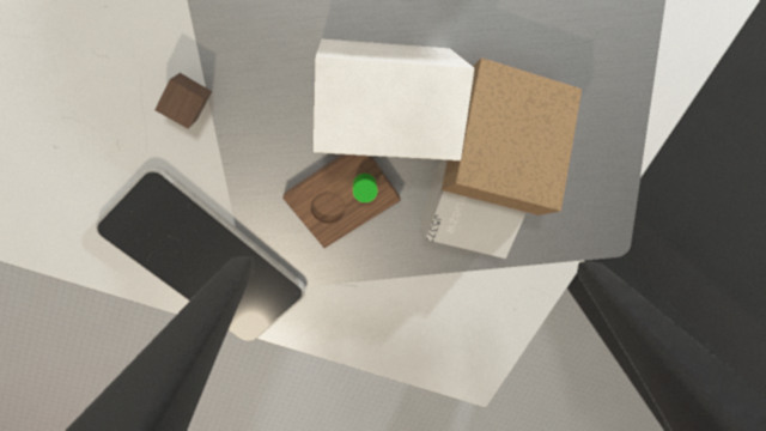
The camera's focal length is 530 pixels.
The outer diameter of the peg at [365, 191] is 0.02 m.
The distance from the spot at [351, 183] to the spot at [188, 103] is 0.13 m.
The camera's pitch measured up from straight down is 25 degrees.
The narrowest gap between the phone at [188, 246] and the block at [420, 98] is 0.11 m.
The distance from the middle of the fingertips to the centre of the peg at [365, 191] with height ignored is 0.07 m.
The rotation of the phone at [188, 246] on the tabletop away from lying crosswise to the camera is 47 degrees.
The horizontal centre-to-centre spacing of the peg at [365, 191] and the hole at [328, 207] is 0.03 m.
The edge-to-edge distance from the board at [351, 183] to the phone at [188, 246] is 0.04 m.
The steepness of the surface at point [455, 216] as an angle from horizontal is 0 degrees.
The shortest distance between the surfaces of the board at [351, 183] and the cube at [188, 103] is 0.08 m.
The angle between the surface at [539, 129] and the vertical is 59 degrees.
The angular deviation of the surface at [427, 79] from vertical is 90 degrees.
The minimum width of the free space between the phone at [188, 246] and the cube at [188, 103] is 0.05 m.
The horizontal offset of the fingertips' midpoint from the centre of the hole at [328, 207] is 0.10 m.
